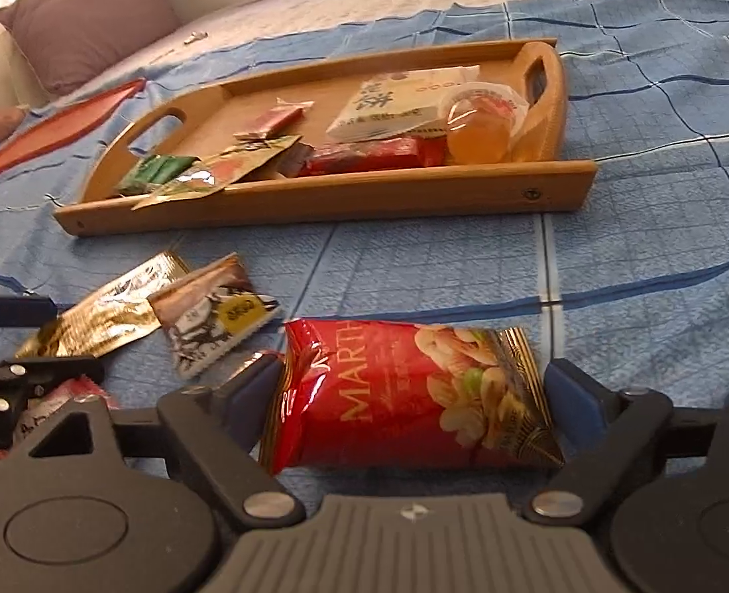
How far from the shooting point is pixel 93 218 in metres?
0.319

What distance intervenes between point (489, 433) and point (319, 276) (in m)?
0.138

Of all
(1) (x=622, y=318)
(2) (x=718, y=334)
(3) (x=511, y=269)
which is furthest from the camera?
(3) (x=511, y=269)

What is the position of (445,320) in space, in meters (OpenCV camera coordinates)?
(0.032, 0.009, 0.194)

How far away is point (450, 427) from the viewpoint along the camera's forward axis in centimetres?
11.3

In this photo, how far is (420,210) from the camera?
245 mm

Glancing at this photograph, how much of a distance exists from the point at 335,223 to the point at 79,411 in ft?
0.650

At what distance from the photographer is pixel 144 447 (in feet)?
0.282

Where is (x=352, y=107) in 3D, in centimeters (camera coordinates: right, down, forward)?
(-0.9, -12.3, 30.6)

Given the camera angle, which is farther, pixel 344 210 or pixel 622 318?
pixel 344 210

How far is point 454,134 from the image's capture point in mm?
253

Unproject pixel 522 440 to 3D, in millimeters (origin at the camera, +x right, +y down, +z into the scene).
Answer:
(37, 35, 112)

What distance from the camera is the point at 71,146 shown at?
23.22 inches

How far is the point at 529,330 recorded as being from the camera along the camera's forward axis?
0.177 m

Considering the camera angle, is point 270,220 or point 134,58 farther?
point 134,58

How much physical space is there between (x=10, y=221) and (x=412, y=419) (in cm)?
50.7

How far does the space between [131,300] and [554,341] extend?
209 millimetres

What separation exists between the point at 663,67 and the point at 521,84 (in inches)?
5.16

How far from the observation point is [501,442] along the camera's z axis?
113mm

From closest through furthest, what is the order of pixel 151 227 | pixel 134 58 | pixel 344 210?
pixel 344 210 → pixel 151 227 → pixel 134 58

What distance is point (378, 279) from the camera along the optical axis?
0.222m

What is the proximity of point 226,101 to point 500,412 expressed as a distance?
47.4 centimetres

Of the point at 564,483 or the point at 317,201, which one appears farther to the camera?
the point at 317,201
